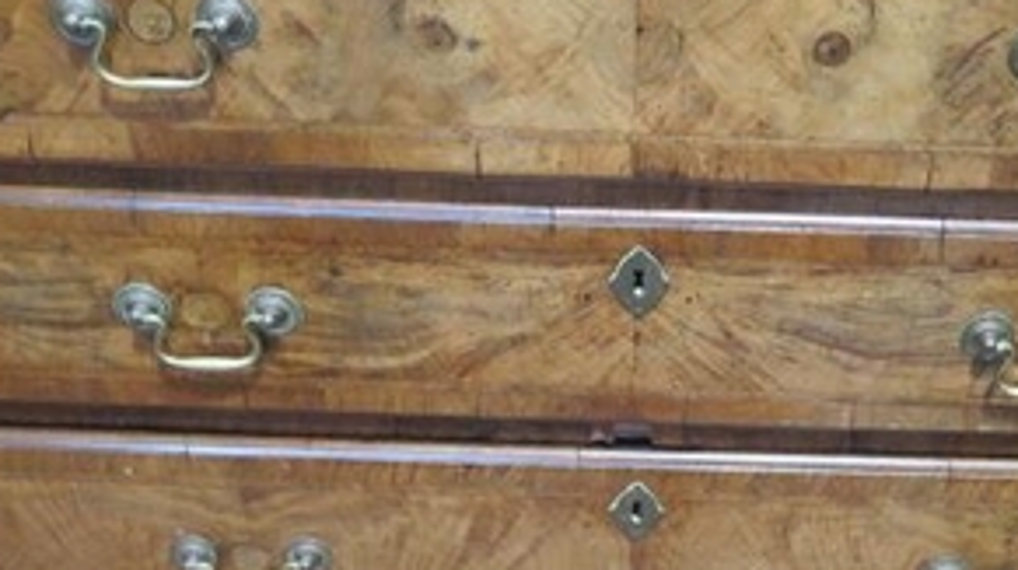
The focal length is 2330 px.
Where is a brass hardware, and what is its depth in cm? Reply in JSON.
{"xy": [204, 36], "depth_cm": 120.1}
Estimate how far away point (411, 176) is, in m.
1.263
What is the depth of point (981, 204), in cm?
127.1
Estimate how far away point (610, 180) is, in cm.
126.2
